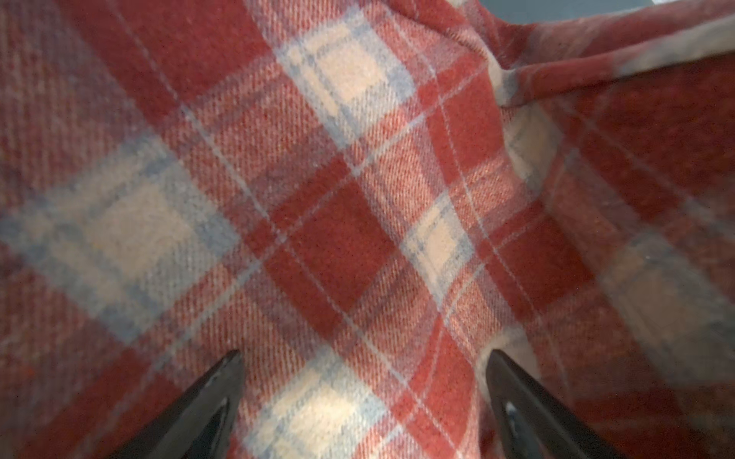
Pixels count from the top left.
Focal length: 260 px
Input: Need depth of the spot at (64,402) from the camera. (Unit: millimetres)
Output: 75 millimetres
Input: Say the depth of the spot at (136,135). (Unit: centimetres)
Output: 8.4 centimetres
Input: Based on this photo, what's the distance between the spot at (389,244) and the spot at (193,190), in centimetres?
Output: 8.4 centimetres
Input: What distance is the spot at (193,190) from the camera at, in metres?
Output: 0.091 metres
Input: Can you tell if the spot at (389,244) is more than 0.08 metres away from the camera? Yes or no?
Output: yes
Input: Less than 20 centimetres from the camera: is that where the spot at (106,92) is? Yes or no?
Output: yes
